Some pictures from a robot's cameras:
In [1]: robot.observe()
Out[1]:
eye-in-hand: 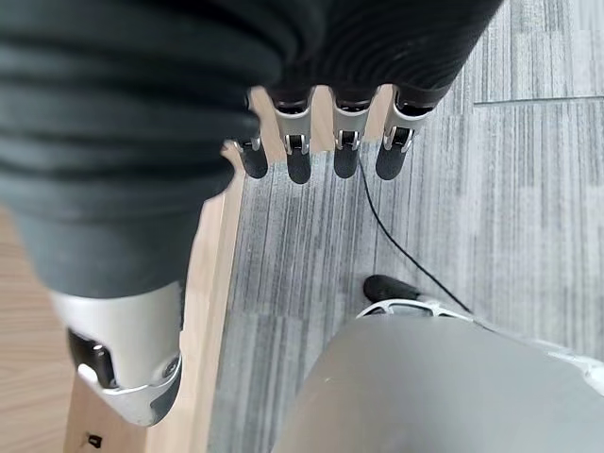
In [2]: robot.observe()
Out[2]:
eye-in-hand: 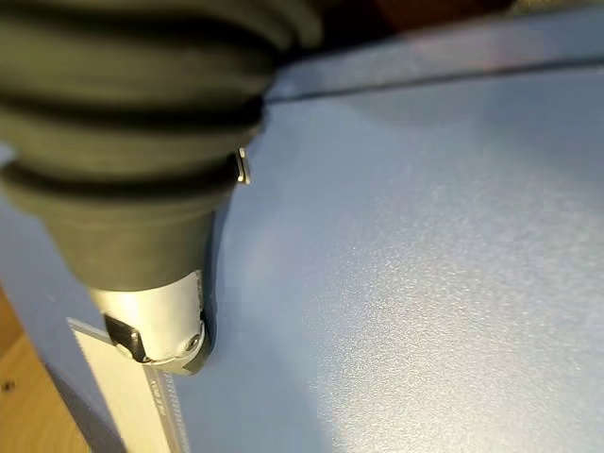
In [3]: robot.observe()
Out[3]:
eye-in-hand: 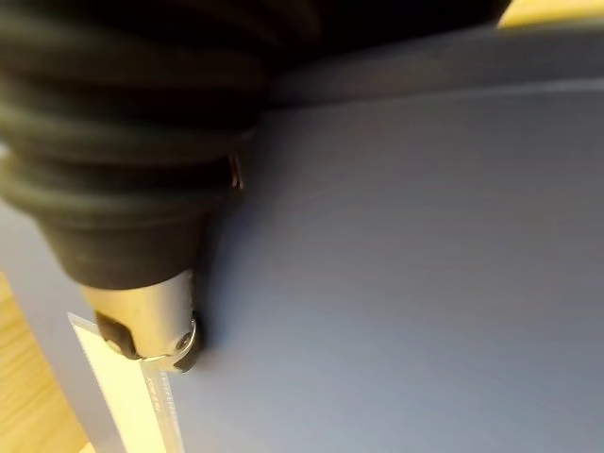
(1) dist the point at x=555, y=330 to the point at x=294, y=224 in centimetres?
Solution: approximately 7.2 cm
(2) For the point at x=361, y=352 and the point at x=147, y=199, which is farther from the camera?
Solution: the point at x=361, y=352
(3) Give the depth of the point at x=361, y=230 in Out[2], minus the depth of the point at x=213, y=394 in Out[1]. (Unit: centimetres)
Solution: -61.1 cm
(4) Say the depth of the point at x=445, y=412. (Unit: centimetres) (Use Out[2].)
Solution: approximately 9.1 cm
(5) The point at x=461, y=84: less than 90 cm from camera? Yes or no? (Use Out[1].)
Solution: yes
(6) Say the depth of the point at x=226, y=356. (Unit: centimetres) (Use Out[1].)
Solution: approximately 70.3 cm
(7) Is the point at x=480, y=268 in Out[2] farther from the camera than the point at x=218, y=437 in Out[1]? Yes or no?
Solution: no
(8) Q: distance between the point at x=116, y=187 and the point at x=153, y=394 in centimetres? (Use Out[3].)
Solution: approximately 14.2 cm
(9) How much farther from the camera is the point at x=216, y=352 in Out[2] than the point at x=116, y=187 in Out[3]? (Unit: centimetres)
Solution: 6.2 cm
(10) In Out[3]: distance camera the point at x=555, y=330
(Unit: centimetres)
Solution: approximately 7.4 cm
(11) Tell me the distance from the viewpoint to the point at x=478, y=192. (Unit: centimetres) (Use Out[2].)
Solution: approximately 6.2 cm
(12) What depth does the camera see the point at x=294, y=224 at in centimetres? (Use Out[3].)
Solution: approximately 8.5 cm
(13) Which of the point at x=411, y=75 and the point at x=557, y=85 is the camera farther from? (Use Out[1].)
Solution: the point at x=557, y=85
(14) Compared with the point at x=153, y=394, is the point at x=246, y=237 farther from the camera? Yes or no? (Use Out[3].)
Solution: no
